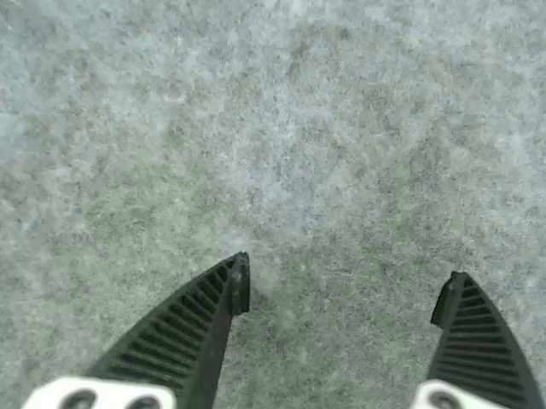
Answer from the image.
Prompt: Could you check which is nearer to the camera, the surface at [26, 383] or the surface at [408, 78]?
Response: The closer one is the surface at [26, 383].

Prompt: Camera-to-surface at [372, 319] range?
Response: It's about 6.3 inches away.

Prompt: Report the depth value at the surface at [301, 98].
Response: I'd estimate 6.4 inches.

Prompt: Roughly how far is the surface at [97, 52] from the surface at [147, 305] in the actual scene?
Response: Roughly 4.0 inches in a straight line.

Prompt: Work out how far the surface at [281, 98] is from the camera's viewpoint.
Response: Its depth is about 6.3 inches.

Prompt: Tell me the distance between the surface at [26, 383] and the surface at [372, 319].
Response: I get 5.3 inches.

